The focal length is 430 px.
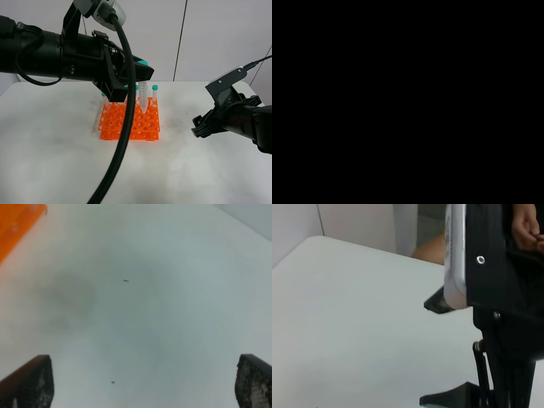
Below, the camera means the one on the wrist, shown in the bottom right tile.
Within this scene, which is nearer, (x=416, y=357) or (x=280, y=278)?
(x=416, y=357)

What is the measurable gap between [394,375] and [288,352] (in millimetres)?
147

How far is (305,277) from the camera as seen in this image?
709 mm

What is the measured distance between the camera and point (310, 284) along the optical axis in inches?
27.34

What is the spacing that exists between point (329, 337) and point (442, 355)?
15.8 centimetres

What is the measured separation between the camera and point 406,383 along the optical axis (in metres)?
0.543

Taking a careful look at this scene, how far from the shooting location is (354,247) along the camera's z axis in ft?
2.559

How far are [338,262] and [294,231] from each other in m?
0.088

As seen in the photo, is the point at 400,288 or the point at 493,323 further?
the point at 400,288

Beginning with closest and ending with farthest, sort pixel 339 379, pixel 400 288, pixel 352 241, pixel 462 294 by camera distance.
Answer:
pixel 462 294 < pixel 339 379 < pixel 400 288 < pixel 352 241

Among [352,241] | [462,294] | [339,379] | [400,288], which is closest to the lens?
[462,294]

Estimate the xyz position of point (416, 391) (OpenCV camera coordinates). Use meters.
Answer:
(0.010, 0.105, 0.534)

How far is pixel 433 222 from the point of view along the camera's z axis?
2.124 meters

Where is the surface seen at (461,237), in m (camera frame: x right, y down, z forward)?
(0.030, -0.039, 0.252)

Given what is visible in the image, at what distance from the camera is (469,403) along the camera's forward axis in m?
0.305

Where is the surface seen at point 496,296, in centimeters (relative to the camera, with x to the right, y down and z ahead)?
(4.9, -0.5, 24.3)

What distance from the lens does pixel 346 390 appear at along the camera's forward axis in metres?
0.535

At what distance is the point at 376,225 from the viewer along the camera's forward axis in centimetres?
104.8

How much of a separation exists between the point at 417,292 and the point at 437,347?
12.3cm

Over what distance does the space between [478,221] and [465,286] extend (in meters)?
0.044

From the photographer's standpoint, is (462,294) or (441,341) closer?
(462,294)

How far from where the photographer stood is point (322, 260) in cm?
74.7

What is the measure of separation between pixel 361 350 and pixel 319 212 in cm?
33.2
